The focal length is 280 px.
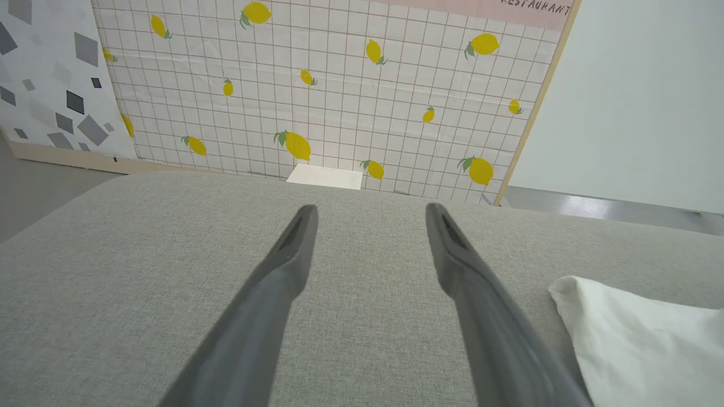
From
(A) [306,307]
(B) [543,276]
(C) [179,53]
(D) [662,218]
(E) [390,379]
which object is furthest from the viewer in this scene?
(D) [662,218]

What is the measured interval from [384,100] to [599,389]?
755 millimetres

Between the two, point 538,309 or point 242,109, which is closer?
point 538,309

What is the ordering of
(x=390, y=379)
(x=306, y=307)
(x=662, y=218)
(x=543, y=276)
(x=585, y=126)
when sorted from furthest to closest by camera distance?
(x=662, y=218), (x=585, y=126), (x=543, y=276), (x=306, y=307), (x=390, y=379)

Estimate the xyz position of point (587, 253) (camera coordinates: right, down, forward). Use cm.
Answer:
(27.1, 7.1, 32.2)

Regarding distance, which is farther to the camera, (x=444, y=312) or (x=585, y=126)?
(x=585, y=126)

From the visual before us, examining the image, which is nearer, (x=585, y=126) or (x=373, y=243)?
(x=373, y=243)

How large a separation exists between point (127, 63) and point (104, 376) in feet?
3.175

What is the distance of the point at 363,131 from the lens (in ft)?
2.828

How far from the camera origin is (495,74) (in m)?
0.751

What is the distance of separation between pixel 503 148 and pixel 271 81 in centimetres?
72.6

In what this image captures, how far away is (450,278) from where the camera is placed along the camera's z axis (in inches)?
3.44

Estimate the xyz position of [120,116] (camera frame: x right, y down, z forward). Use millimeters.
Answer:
(-789, -256, 884)

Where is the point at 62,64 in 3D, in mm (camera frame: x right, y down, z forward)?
(-916, -398, 796)

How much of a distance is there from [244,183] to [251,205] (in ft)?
0.228

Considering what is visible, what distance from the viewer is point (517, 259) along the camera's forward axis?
300 mm

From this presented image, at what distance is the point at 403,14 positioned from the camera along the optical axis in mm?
696

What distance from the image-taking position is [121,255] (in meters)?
0.250

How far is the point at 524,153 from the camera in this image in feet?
3.409

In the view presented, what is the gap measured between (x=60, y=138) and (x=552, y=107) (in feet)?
5.770

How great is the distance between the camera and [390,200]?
39.1 centimetres

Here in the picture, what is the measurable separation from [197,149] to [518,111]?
102.9cm

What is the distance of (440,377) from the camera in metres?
0.187
